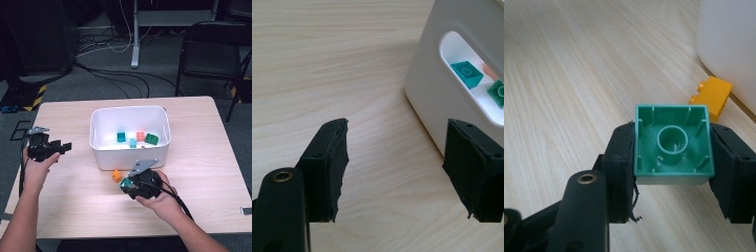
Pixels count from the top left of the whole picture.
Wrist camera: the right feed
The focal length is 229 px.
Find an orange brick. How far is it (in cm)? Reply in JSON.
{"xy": [712, 96], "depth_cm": 16.6}
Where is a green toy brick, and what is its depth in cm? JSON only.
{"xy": [673, 145], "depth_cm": 10.8}
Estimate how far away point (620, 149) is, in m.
0.080
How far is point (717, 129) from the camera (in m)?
0.094
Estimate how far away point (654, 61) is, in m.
0.229
